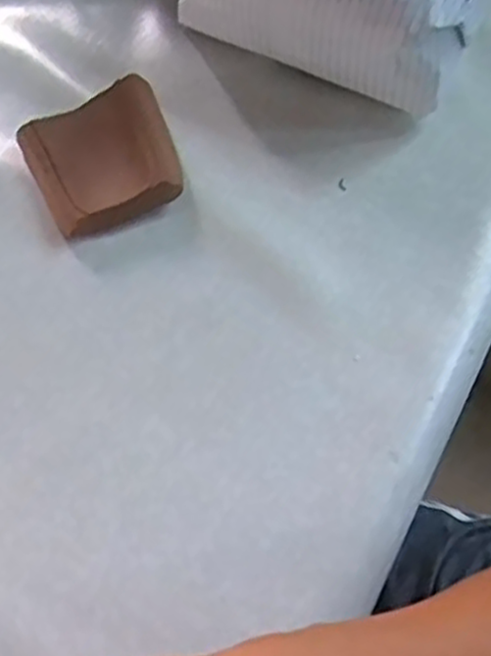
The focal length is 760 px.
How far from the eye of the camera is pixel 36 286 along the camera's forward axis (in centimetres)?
45.0

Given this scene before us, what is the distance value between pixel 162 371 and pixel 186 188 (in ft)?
0.381

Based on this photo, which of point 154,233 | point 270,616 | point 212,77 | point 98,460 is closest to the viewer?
point 270,616

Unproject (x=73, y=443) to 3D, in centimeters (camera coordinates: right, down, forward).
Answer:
(-9.1, 6.0, 41.1)

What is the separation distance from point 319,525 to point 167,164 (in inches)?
8.76

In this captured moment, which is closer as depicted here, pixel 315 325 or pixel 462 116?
pixel 315 325

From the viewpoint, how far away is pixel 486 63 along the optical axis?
495 millimetres

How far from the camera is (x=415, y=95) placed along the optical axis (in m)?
0.458

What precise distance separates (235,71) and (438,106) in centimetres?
13.8

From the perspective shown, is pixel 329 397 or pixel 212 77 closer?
pixel 329 397

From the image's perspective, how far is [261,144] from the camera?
0.485 meters

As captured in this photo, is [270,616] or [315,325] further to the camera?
[315,325]

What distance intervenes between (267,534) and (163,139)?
0.240 metres

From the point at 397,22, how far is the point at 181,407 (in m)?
0.243

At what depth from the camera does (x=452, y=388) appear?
0.417m

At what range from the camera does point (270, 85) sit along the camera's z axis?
49.9cm

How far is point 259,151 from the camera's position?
1.581 ft

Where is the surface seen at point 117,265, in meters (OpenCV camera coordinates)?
(-0.076, -0.038, 0.450)

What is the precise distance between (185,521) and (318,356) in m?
0.111

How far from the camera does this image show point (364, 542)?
1.253ft

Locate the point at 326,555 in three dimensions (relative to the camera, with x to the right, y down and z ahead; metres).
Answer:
(0.039, 0.109, 0.378)

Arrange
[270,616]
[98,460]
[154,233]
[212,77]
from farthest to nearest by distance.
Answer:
1. [212,77]
2. [154,233]
3. [98,460]
4. [270,616]

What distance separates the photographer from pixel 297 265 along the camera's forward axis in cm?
44.6
